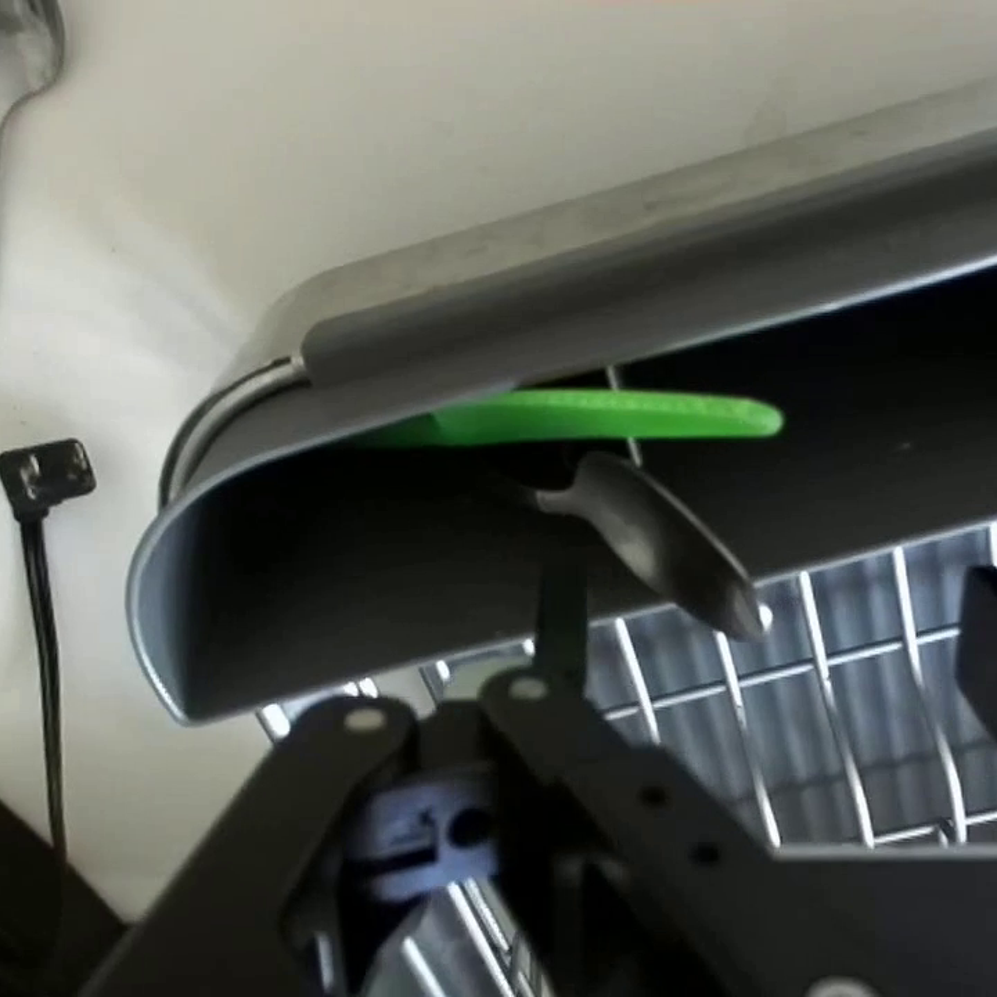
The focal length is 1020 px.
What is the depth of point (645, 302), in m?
0.176
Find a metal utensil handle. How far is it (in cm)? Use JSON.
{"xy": [657, 540], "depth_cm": 18.0}
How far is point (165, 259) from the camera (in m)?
0.315
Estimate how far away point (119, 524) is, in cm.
36.0
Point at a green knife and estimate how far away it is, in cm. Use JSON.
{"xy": [600, 417], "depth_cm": 17.8}
